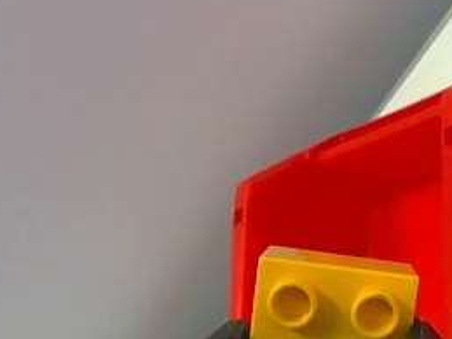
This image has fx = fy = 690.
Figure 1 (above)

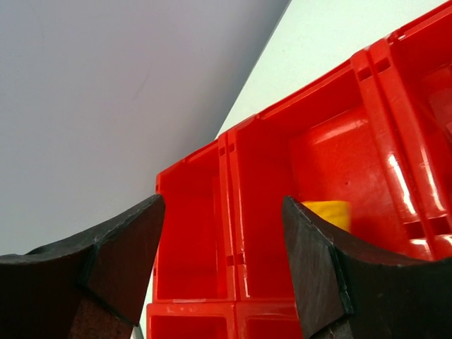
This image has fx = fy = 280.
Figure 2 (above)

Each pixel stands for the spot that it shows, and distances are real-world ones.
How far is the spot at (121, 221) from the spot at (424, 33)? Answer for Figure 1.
Approximately 206 millimeters.
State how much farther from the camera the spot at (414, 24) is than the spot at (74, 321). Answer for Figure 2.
Close to 108 millimeters.
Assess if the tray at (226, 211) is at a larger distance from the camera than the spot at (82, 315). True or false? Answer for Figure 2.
true
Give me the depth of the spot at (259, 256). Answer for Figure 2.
Somewhere near 197 millimeters.
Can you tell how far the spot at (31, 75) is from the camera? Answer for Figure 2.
The depth is 286 millimeters.
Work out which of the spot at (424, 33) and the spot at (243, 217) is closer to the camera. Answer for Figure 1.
The nearer one is the spot at (243, 217).
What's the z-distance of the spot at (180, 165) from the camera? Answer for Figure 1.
It's 398 millimeters away.
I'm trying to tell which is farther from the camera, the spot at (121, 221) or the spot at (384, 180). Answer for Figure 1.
I'd go with the spot at (121, 221).
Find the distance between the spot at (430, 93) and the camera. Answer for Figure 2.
Approximately 194 millimeters.
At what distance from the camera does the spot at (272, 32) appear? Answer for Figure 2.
371 millimeters from the camera.
